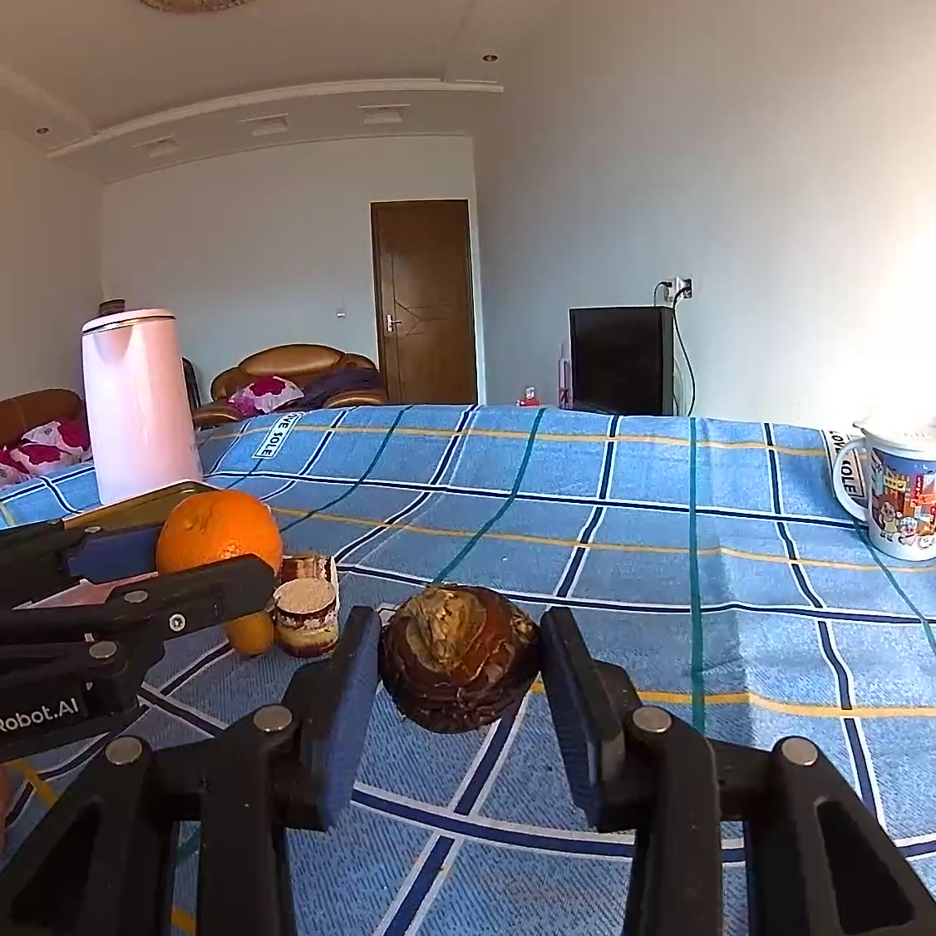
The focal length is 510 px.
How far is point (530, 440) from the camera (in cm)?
48.9
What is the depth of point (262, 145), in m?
3.52
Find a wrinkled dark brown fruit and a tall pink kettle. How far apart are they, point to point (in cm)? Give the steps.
Wrinkled dark brown fruit: pixel (457, 649), depth ~ 10.6 cm
Tall pink kettle: pixel (143, 443), depth ~ 48.4 cm
Offset in the image plane ~ 35.5 cm
Depth offset = 48.4 - 10.6 = 37.8 cm
Total distance = sqrt(offset in the image plane**2 + depth offset**2) = sqrt(35.5**2 + 37.8**2) = 51.9 cm
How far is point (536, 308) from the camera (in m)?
3.11
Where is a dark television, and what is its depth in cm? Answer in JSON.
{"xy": [618, 345], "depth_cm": 179.7}
